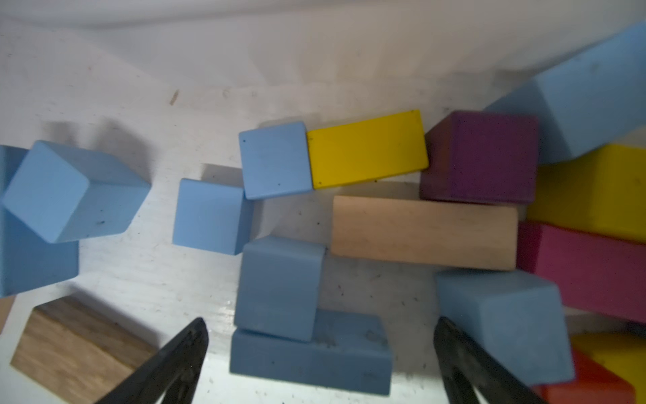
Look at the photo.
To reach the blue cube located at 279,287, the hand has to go left.
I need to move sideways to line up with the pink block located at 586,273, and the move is 10.2 centimeters to the right.
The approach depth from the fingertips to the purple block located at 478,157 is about 1.5 centimeters.
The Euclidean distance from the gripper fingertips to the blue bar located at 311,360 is 1.3 centimeters.
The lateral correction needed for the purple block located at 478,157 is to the right.
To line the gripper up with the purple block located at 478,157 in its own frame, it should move 5.4 centimeters to the right and 6.5 centimeters up.
